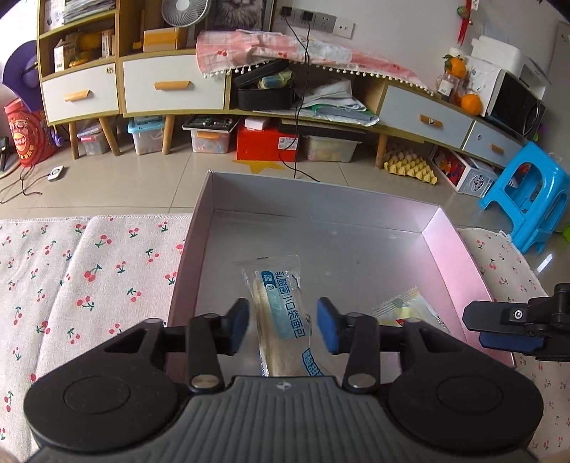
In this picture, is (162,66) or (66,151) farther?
(66,151)

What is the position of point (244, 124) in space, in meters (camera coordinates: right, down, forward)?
(-0.137, -0.425, 0.884)

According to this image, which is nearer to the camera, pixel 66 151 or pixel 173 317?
pixel 173 317

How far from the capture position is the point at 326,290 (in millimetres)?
210

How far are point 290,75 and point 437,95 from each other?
1.882 ft

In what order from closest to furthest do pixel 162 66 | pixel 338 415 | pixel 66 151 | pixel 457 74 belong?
pixel 338 415 → pixel 162 66 → pixel 457 74 → pixel 66 151

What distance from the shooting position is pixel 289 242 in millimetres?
238

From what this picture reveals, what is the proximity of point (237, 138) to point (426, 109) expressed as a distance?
744mm

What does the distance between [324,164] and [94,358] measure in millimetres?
1020

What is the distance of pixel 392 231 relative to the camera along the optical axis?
27.6 cm

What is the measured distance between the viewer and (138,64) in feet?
2.007

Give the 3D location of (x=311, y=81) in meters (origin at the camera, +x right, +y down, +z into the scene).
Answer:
(0.108, -0.591, 0.842)

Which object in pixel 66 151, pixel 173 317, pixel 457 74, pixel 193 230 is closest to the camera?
pixel 173 317

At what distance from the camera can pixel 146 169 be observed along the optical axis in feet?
2.737

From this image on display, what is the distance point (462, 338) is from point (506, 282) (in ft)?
0.464

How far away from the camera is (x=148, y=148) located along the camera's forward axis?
0.889 metres

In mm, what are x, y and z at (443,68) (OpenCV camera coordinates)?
(764, -822, 881)

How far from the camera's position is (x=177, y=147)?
3.095ft

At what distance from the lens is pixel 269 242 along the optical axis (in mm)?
233

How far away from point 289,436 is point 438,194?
3.995ft

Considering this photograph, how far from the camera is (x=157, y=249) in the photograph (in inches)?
8.22

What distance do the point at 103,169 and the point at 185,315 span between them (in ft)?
3.145

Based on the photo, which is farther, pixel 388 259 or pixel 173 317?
pixel 388 259
